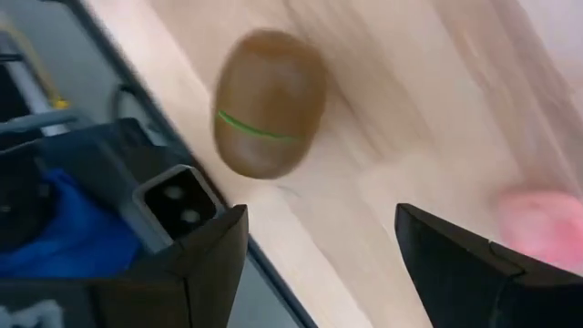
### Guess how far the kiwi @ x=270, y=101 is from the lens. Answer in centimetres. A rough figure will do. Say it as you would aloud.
Twelve centimetres

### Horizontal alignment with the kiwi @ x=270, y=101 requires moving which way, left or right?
Left

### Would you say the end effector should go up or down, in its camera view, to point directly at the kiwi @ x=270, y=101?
Up

